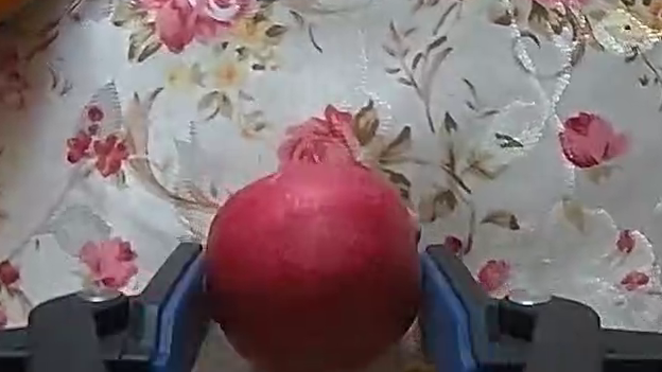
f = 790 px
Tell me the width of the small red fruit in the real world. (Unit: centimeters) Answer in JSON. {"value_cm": 3.7}
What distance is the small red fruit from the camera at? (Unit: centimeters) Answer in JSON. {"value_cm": 11.7}
